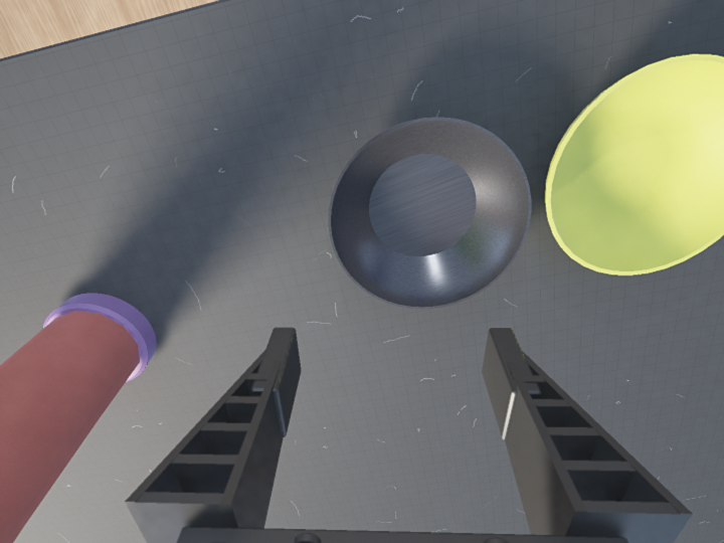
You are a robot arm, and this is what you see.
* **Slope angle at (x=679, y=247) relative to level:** 66°
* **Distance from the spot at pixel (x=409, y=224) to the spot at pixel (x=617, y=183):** 160mm
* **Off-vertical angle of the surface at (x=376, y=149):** 37°
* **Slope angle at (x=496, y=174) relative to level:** 49°
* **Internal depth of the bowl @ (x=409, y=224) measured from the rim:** 34mm
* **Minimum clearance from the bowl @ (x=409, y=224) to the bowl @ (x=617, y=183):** 11mm
